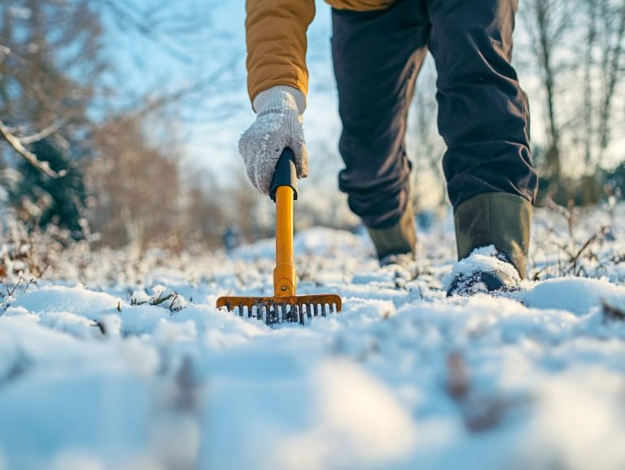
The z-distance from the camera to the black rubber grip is 101.7 cm.
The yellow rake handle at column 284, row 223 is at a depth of 96.6 cm.
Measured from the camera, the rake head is 86.2 cm away.
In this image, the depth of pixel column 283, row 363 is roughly 52.0 cm.
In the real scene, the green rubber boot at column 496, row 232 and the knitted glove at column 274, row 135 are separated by 41.2 cm, point to point.
